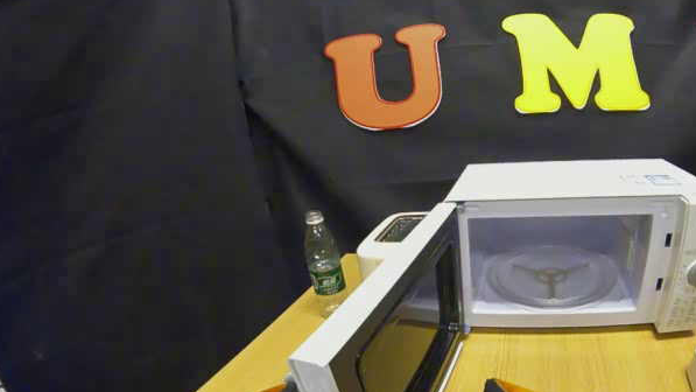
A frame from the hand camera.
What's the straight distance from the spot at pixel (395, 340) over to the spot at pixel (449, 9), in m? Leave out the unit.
0.847

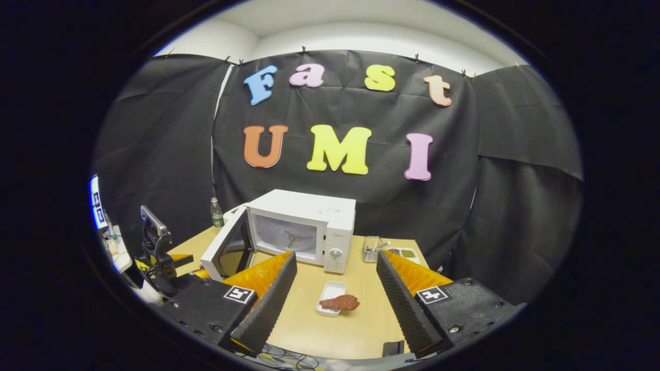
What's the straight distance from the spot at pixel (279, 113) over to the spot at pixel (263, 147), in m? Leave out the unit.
0.277

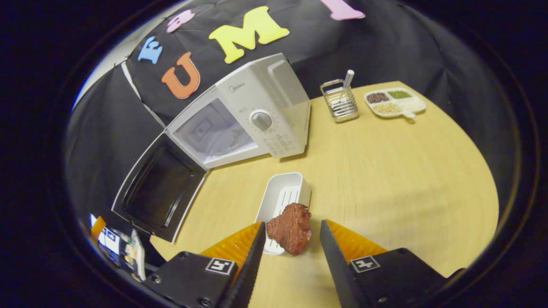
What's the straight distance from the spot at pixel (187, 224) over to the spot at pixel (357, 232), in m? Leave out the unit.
0.474

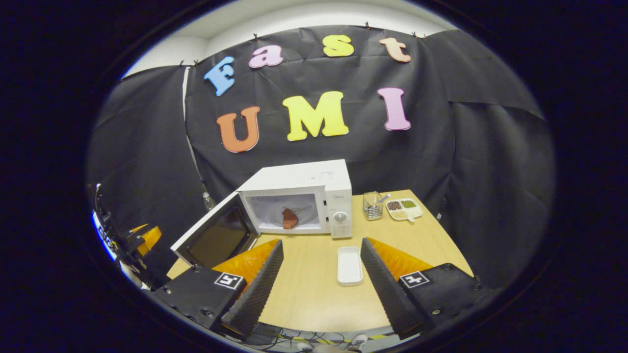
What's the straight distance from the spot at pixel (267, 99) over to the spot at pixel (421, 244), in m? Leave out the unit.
1.150

